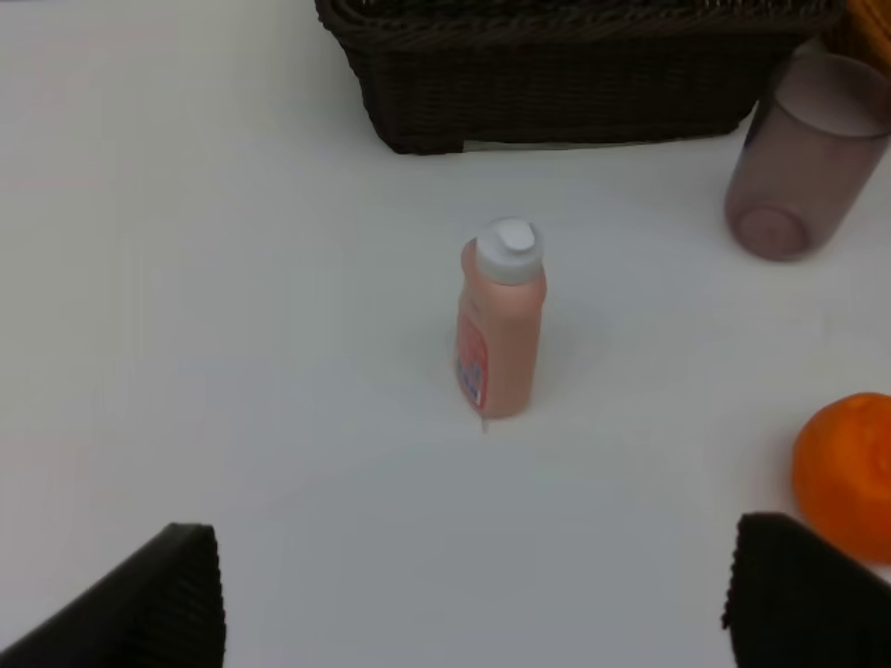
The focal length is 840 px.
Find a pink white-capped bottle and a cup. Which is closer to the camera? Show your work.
Pink white-capped bottle: pixel (499, 320), depth ≈ 35.7 cm
Cup: pixel (803, 174), depth ≈ 42.5 cm
Comparison: 35.7 < 42.5
Closer to the camera: pink white-capped bottle
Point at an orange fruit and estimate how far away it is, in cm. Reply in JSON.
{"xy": [848, 472], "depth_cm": 34.6}
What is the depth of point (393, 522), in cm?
39.1
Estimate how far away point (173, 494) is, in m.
0.398
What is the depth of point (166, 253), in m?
0.481
